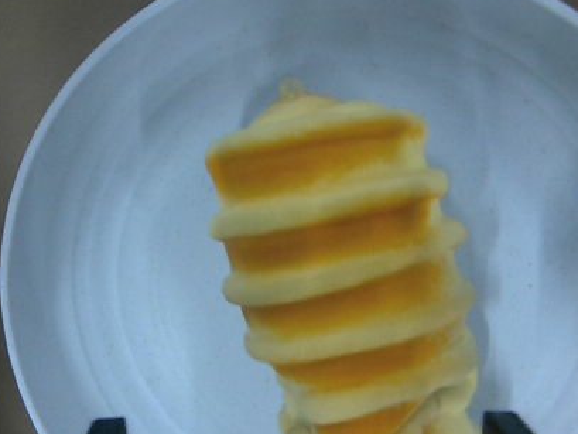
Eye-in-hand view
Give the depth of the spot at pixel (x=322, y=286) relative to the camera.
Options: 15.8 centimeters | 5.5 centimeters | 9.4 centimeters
15.8 centimeters
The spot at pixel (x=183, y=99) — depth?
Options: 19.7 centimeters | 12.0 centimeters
19.7 centimeters
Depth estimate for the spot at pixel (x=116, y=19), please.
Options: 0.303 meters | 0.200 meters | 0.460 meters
0.200 meters
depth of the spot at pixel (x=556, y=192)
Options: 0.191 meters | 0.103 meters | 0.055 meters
0.191 meters
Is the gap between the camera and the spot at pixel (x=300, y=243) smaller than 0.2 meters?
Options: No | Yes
Yes
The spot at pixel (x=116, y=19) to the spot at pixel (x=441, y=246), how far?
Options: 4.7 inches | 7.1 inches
4.7 inches
